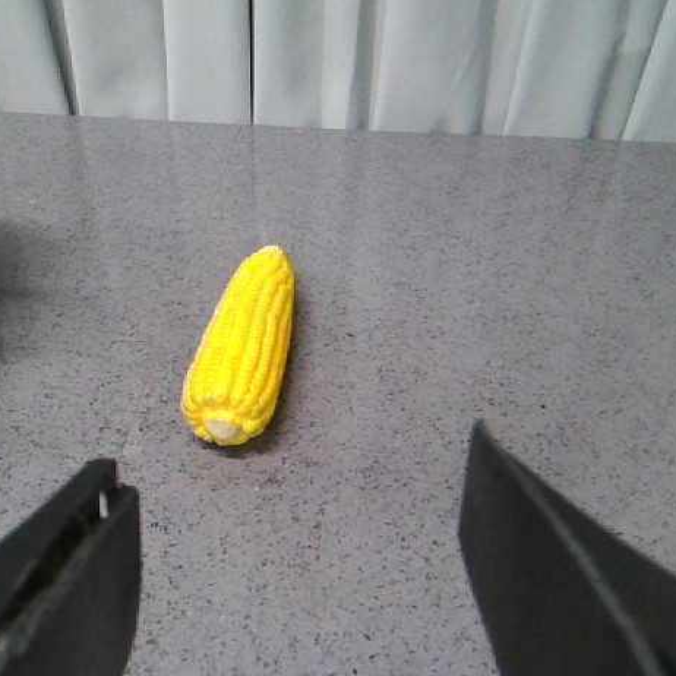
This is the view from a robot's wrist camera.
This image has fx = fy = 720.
Q: is a 12 cm opening between the fingers wide enough for the corn?
A: Yes
B: No
A: A
Q: Should the corn be moved right or left so that it lands in the horizontal middle of the photo?
A: right
B: left
A: A
